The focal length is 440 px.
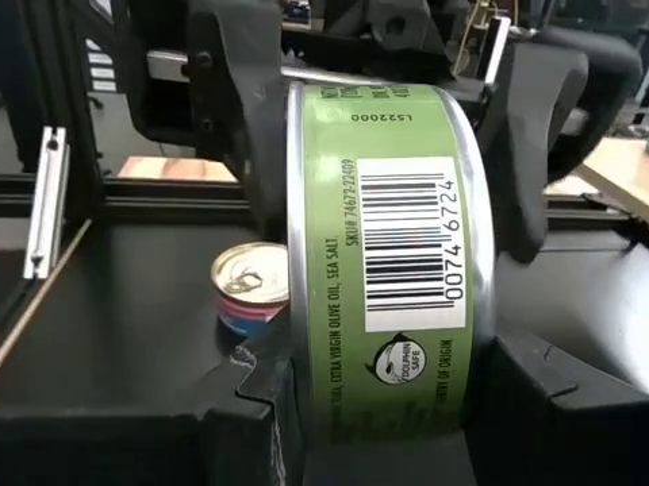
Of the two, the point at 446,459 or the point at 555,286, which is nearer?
the point at 446,459

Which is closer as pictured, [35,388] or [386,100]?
[386,100]

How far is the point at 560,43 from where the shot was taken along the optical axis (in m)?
0.147

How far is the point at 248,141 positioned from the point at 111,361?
0.962ft

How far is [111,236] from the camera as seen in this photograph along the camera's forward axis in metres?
0.496

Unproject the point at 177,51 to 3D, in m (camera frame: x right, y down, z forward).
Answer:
(-0.053, -0.070, 0.162)

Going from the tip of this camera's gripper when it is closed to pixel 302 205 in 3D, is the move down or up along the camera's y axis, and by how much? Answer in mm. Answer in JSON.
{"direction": "up", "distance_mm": 24}

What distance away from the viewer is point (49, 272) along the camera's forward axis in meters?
0.426

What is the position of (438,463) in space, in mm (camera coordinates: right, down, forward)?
(77, 148, 290)

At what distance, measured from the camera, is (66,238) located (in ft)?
1.581

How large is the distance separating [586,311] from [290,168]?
1.544ft

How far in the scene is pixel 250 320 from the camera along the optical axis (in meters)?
0.358

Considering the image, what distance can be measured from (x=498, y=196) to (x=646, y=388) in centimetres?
34.9

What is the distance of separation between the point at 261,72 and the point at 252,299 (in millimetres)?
242

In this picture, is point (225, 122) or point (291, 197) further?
point (225, 122)

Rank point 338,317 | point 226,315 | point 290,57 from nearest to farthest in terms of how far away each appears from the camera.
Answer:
point 338,317 → point 290,57 → point 226,315

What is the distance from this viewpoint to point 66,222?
507 mm

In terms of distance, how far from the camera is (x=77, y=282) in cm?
42.2

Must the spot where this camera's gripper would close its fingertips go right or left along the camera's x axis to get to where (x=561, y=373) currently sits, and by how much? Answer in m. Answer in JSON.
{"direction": "right", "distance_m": 0.020}

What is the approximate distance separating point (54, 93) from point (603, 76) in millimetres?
479

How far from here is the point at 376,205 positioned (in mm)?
72

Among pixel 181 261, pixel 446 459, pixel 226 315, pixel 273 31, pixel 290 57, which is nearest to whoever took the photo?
pixel 273 31

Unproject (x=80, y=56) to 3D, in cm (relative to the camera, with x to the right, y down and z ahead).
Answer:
(-24.3, -18.7, 44.7)

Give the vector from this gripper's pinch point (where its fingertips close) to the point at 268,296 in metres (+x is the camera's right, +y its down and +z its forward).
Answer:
(-0.061, 0.025, 0.249)

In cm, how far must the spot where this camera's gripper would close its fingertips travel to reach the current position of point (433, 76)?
10.5

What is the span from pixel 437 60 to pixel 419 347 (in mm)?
128

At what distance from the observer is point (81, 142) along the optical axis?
0.477 meters
